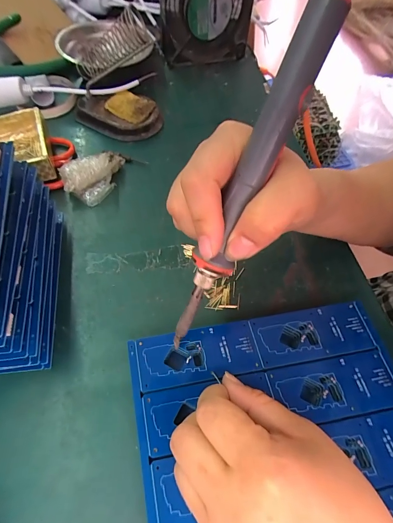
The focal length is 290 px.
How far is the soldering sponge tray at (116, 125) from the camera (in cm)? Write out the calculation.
Endpoints: (76, 118), (162, 120)
Real size ≈ 10.8 cm
Size in the image = √((162 - 76)² + (120 - 118)²) = 86 px
Distance from the camera = focal length · real size / size in the image = 290 · 10.8 / 86 = 36.4 cm
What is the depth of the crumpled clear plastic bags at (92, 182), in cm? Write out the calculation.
Endpoints: (58, 169), (120, 169)
Real size ≈ 6.5 cm
Size in the image = 120 - 58 = 62 px
Distance from the camera = focal length · real size / size in the image = 290 · 6.5 / 62 = 30.4 cm
